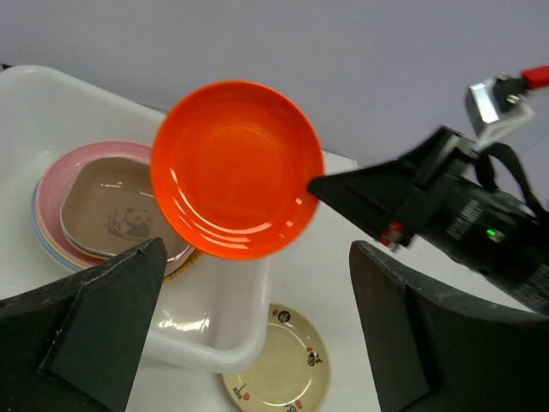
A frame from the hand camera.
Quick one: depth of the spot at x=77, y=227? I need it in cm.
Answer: Around 37.5 centimetres
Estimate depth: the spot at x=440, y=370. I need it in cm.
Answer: Around 7.0 centimetres
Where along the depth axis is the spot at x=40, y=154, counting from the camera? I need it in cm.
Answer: Around 49.9 centimetres
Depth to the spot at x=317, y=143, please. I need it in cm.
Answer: Around 29.3 centimetres
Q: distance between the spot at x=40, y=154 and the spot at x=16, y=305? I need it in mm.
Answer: Around 520 millimetres
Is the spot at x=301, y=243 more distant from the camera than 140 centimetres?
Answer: Nope
